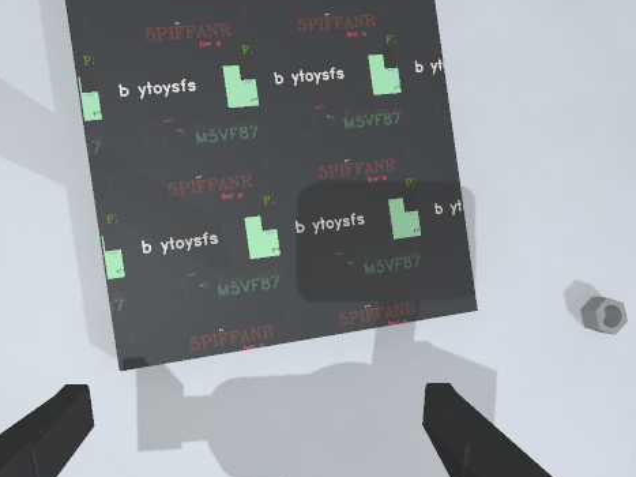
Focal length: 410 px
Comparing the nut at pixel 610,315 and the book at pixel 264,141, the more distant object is the nut.
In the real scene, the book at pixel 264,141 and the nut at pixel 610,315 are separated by 19.0 cm, point to point.
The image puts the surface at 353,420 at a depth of 18.4 cm.
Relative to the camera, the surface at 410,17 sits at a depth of 19.3 cm.
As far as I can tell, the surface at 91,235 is 16.4 cm from the camera.
